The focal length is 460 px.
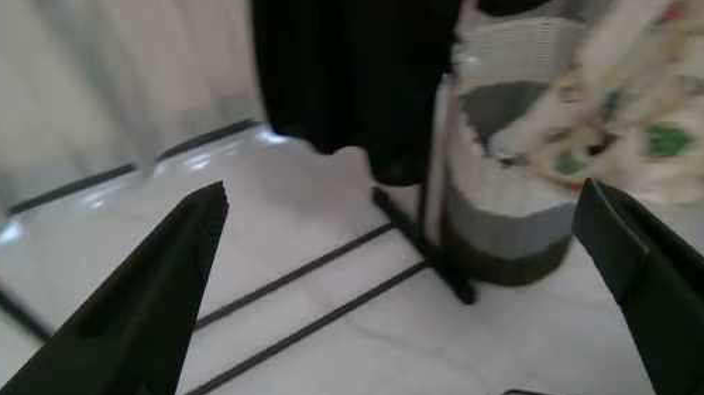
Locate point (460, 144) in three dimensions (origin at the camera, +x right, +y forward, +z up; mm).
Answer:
(179, 751, 87)

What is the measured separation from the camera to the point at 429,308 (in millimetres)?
997

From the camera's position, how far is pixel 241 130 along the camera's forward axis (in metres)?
1.455

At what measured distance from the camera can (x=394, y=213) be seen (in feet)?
3.833

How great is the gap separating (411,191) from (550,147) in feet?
2.239

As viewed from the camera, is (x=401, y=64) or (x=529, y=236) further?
(x=529, y=236)

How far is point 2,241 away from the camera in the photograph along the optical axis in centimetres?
119.2

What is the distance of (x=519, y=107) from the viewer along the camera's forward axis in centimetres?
110.7

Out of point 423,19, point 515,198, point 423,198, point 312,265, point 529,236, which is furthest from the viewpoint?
point 312,265

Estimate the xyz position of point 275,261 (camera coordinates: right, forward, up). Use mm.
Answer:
(-183, 1110, -155)

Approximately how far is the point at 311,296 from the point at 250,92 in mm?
698

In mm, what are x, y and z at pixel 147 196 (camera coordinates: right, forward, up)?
(-568, 1288, 1)

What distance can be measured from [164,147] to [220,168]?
0.582ft

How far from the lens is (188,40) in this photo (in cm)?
127.0

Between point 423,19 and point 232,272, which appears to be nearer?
point 423,19

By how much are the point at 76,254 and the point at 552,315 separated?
1.140 meters

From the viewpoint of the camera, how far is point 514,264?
0.921m

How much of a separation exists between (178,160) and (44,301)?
513mm

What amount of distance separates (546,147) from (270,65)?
17.24 inches

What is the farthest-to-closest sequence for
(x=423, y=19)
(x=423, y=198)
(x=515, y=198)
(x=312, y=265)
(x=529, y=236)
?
(x=312, y=265) → (x=423, y=198) → (x=529, y=236) → (x=515, y=198) → (x=423, y=19)

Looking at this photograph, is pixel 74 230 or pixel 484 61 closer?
pixel 484 61

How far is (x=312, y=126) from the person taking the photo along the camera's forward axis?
799 millimetres

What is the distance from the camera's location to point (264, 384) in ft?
2.927
